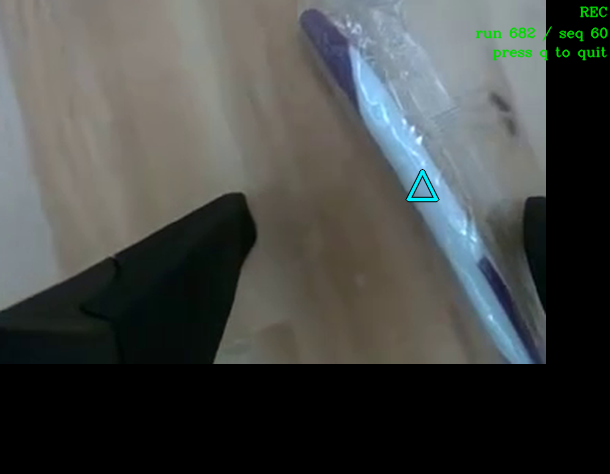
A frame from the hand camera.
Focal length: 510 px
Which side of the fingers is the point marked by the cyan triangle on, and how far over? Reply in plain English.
Compared with the fingertips, the point marked by the cyan triangle sits off to the side by 0.6 cm right.
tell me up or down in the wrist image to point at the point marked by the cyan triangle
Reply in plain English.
Going by the hand-eye camera, the hand must shift toward the point marked by the cyan triangle up.
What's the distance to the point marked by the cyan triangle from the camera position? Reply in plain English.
The range from the camera to the point marked by the cyan triangle is 9.5 cm.
